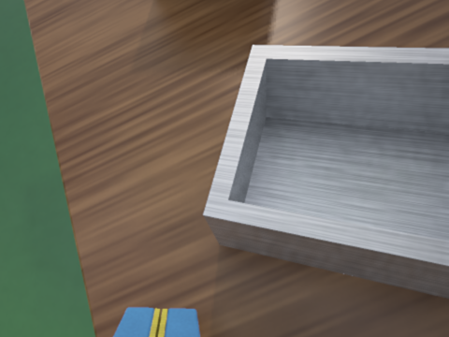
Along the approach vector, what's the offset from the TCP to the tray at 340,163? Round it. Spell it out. Four centimetres
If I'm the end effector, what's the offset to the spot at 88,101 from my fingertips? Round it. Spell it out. Left by five centimetres / up by eight centimetres / forward by ten centimetres
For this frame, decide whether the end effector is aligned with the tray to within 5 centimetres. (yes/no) No
